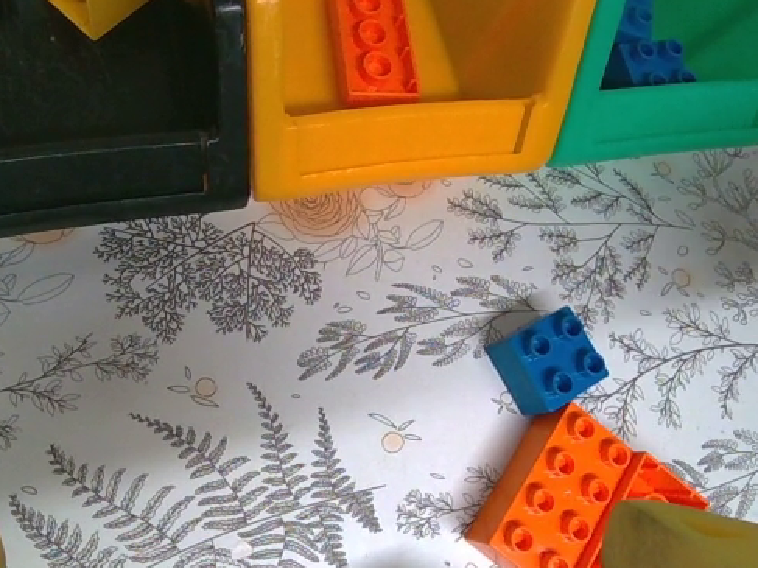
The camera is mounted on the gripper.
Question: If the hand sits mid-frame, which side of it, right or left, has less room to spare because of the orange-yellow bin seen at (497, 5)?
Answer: right

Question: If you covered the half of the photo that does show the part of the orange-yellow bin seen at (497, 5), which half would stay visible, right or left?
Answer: left

